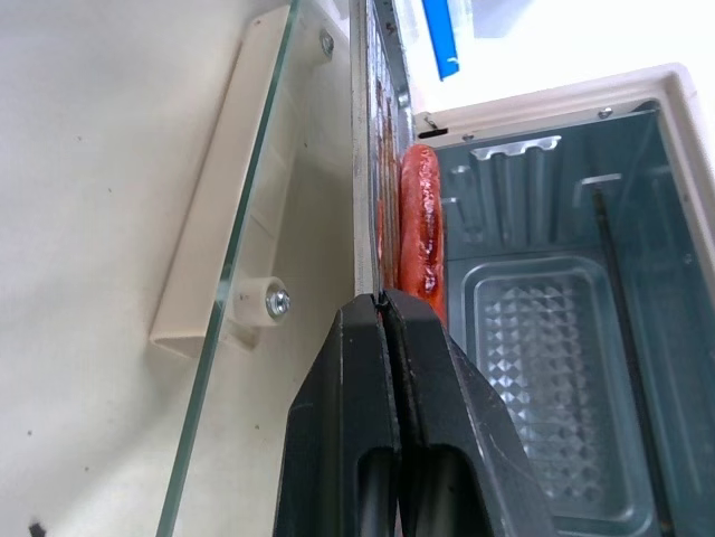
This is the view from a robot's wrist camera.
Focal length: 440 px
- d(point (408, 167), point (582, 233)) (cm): 22.0
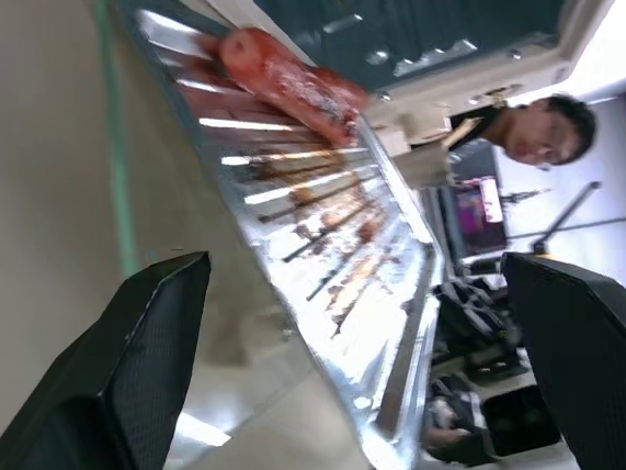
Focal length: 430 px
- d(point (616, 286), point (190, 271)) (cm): 8.0
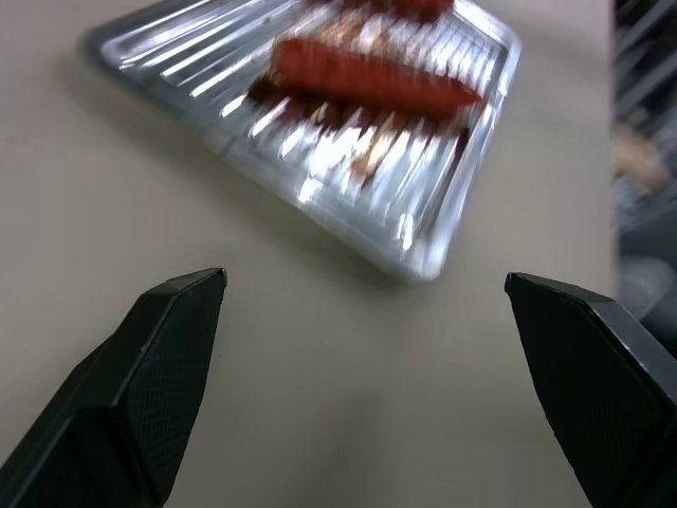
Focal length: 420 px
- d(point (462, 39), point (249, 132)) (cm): 17.5
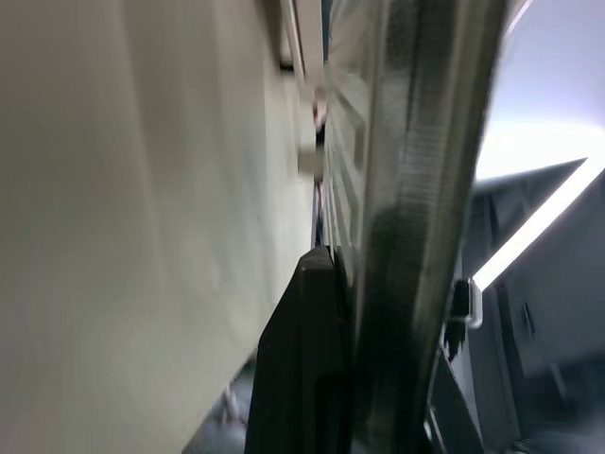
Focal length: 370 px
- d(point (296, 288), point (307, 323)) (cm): 0.9
